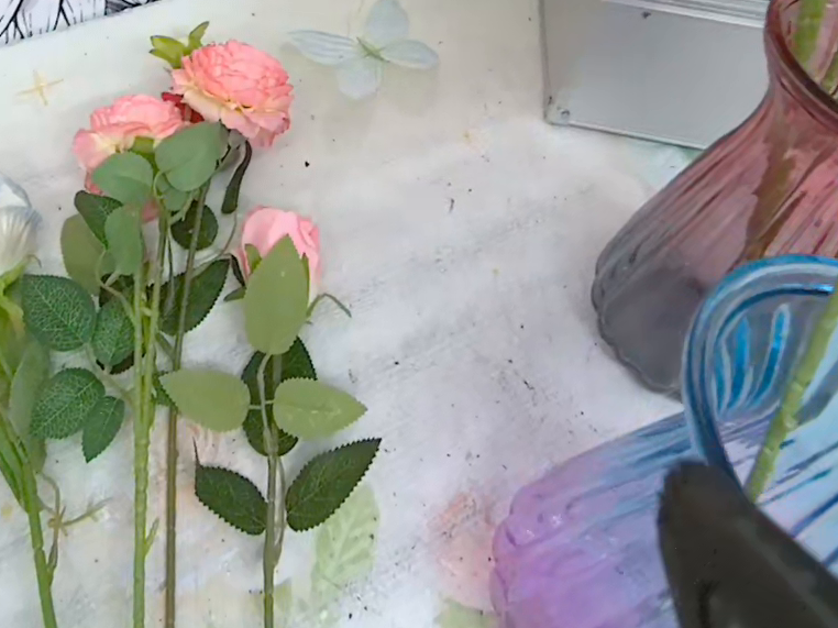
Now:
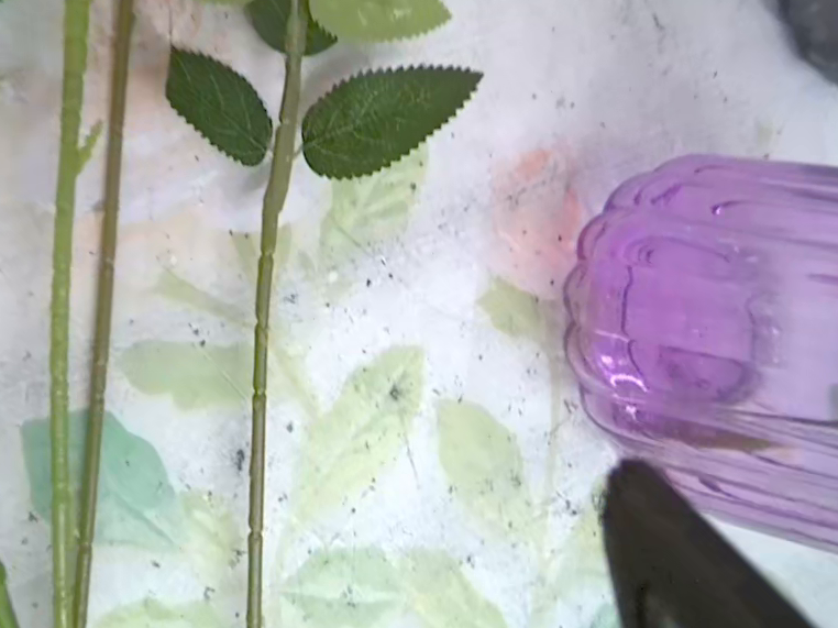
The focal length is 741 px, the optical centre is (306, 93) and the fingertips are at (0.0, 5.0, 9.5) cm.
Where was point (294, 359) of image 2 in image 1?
out of view
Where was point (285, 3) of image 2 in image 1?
[259, 421]
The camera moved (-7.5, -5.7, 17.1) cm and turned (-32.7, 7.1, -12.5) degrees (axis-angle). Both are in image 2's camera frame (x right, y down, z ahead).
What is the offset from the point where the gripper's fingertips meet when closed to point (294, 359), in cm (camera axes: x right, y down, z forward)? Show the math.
Same point in image 1: out of view, so can't triangulate
Depth by eye ≈ 23.3 cm
Right of the camera ≈ -0.4 cm
Down from the camera ≈ 7.8 cm
Offset = (right, down, depth) - fingertips = (-0.4, 7.8, 23.3) - (0.0, 5.0, 9.5) = (-0.4, 2.8, 13.8) cm
If I closed now, would that point be between the fingertips? no
